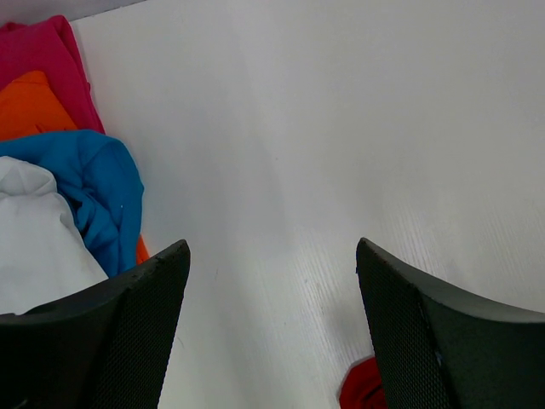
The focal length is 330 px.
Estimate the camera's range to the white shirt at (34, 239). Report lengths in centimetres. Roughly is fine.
It's 29 centimetres away.
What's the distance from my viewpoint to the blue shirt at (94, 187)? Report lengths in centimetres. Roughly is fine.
Roughly 34 centimetres from the viewpoint.
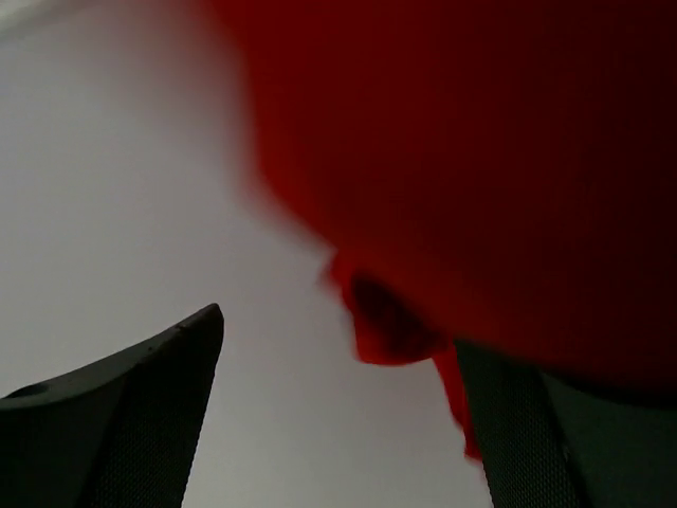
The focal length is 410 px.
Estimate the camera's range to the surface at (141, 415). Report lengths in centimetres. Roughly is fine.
It's 9 centimetres away.
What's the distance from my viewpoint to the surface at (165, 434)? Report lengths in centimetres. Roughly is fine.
Roughly 10 centimetres from the viewpoint.
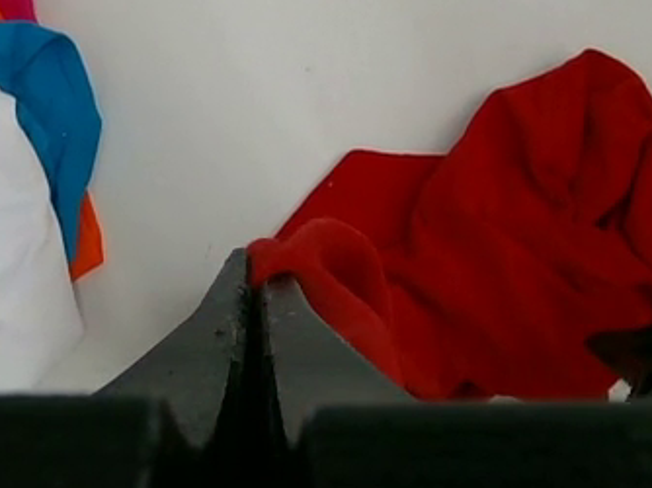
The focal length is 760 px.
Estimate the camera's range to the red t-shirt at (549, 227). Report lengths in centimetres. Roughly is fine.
It's 47 centimetres away.
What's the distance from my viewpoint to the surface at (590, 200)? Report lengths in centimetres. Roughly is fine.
Roughly 47 centimetres from the viewpoint.
